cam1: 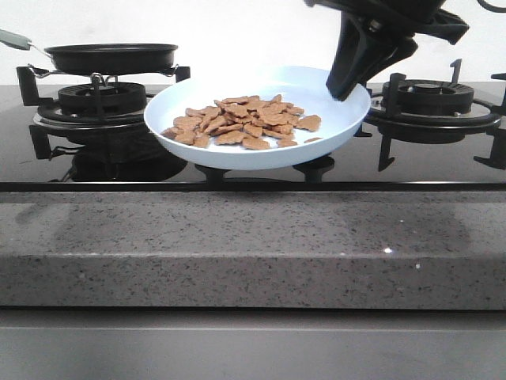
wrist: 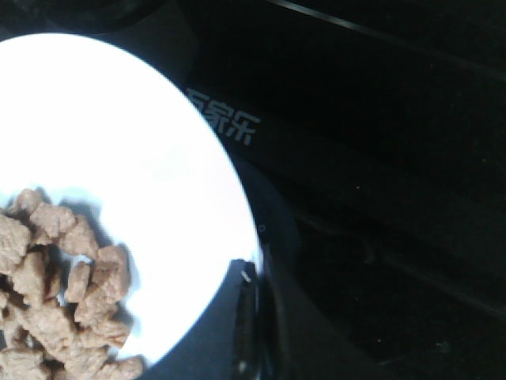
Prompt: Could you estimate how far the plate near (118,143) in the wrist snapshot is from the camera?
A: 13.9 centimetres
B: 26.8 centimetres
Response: A

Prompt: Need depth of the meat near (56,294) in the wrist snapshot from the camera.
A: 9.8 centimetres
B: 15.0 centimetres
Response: B

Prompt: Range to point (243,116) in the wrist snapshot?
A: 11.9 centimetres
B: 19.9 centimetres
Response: B

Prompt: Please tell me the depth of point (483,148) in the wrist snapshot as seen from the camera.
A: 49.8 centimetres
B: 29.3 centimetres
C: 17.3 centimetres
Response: C

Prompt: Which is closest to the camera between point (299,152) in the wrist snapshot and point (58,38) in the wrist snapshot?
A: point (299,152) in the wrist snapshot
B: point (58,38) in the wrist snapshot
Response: B

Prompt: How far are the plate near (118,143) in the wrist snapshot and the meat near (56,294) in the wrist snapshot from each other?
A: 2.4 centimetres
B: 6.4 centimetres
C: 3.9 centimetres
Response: B

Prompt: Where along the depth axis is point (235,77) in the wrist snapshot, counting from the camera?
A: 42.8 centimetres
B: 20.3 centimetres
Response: B

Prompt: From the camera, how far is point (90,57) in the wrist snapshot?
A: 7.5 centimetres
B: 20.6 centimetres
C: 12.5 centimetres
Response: C

